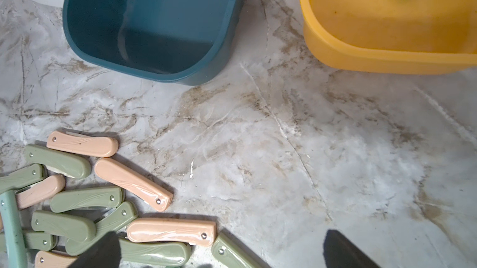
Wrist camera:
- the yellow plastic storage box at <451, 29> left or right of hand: right
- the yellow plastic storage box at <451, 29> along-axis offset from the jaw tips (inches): 5
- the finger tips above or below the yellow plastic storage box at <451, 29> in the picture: below
